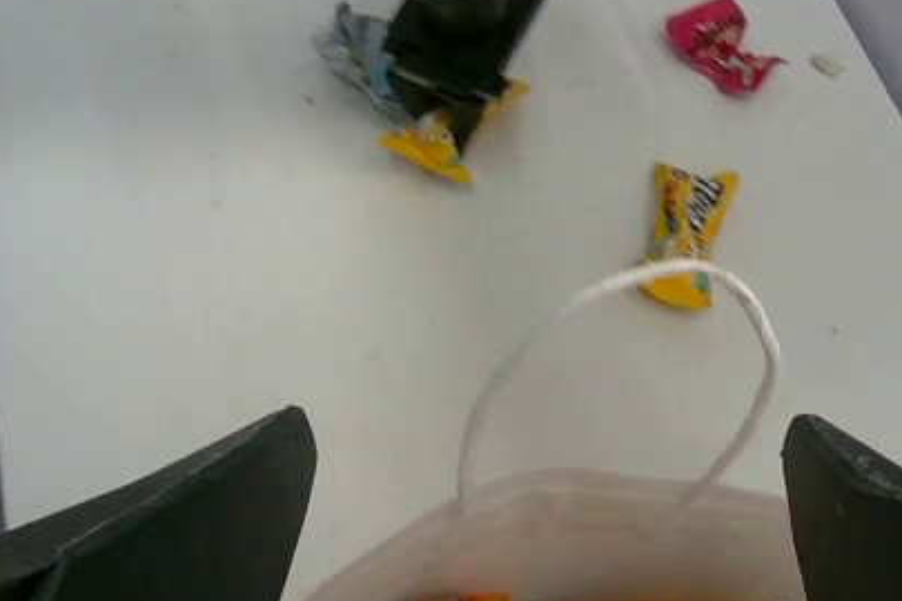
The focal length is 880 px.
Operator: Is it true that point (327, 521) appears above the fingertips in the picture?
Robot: No.
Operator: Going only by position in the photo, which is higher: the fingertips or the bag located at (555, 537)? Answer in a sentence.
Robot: In the photo, the fingertips appear higher than the bag located at (555, 537).
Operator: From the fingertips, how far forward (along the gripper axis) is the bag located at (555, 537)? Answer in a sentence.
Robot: The fingertips would draw level with the bag located at (555, 537) after a forward move of 0.052 metres.
